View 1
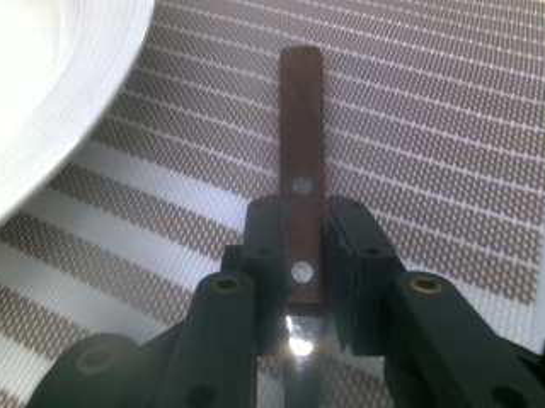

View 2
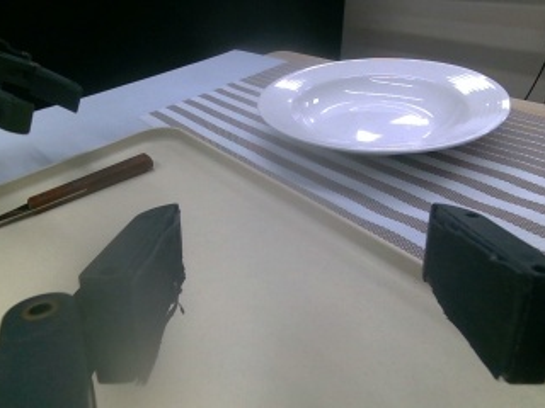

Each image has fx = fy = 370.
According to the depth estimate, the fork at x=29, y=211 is 10.8 inches from the camera.
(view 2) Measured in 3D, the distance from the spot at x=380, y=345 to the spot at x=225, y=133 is 10.2 inches.
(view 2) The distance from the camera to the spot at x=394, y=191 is 10.6 inches.
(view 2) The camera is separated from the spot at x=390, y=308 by 7.3 inches.
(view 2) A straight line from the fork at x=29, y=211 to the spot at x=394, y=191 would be 10.7 inches long.
